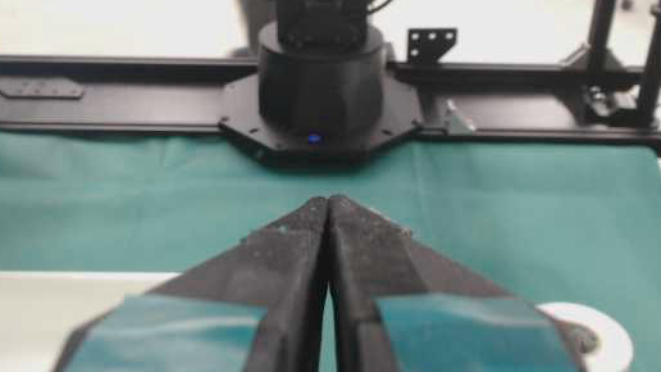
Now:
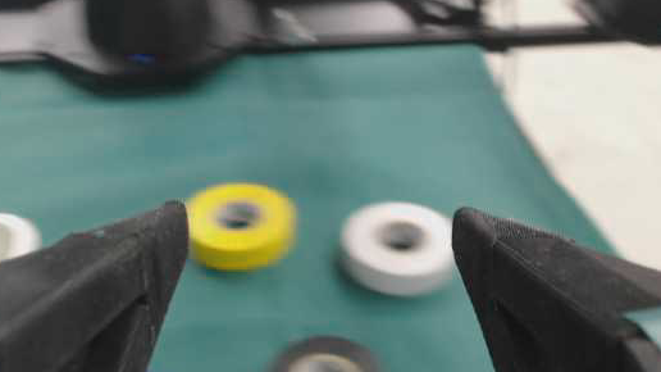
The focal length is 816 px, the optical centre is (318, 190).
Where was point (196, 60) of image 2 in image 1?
[365, 144]
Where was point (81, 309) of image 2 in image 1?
on the gripper
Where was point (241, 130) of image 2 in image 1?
[405, 214]
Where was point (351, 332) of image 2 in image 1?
out of view
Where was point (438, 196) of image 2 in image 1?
[604, 298]
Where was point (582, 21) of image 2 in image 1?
out of view
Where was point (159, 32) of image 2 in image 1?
[332, 115]
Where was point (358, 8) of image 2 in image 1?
[523, 103]
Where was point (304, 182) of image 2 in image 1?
hidden
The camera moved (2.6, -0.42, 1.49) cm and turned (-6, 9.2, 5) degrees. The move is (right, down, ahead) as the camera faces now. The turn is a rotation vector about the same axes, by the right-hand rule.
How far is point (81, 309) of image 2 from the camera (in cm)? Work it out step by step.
Same point in image 1: it moves with the camera, so can't triangulate
Estimated depth ≈ 11.4 cm
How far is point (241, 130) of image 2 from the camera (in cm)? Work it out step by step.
Same point in image 1: (405, 214)
Lens distortion: small
Corrected for the turn = (405, 214) rotated by (6, -9.2, -5) degrees = (272, 126)
Shift in x = 272 - 241 = 31 px
Pixels from centre = 272 - 318 = -46 px
Depth = (focal length × move right - pixels from centre × move ahead) / shift = (816 × 2.6 - (-46) × 1.49) / 31 = (2121.6 - (-68.54)) / 31 = 2190.14 / 31 = 70.6 cm
